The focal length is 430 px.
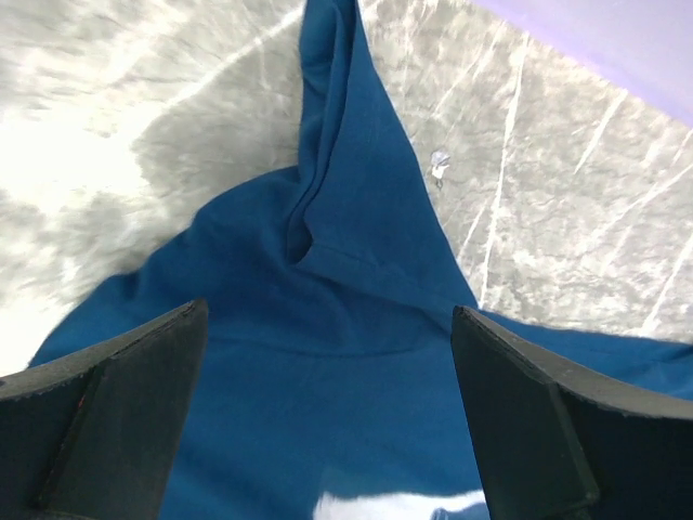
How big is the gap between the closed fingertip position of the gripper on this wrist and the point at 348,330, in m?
0.094

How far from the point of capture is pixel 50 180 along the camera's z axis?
6.91 inches

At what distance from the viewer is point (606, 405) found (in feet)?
0.216

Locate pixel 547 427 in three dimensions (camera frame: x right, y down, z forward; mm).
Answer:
(38, 31, 79)

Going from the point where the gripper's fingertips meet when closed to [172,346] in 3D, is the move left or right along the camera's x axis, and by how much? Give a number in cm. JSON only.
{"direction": "left", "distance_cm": 4.3}

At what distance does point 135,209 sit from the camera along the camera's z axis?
7.47 inches

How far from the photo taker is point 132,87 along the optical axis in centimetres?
18.0

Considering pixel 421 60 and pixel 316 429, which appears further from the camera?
pixel 316 429

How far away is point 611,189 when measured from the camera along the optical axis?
297 mm

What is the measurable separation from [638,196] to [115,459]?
356 millimetres

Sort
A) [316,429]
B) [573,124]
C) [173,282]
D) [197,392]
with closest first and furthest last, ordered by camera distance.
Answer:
[173,282]
[197,392]
[316,429]
[573,124]

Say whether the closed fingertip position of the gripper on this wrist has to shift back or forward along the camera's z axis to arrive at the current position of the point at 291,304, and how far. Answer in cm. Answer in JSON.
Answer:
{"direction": "forward", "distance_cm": 7.5}

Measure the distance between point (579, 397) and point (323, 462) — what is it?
0.696 feet

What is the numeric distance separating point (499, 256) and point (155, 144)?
20.8 centimetres

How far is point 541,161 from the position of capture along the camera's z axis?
269mm

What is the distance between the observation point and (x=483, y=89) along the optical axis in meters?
0.243

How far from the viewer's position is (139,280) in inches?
7.57

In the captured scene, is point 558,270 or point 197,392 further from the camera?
point 558,270

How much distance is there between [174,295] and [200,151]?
6.8 cm

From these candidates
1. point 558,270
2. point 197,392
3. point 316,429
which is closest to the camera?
point 197,392

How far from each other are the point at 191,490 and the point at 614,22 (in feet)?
1.218

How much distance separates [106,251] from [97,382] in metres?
0.123

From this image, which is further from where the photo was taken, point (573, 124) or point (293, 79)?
point (573, 124)

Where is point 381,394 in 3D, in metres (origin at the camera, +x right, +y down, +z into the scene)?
(0.022, 0.081, 0.259)

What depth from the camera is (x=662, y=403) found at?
0.069 m

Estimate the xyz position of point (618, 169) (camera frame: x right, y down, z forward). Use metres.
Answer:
(0.193, -0.066, 0.296)

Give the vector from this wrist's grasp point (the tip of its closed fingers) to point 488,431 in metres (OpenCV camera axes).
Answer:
(0.043, 0.026, -0.039)
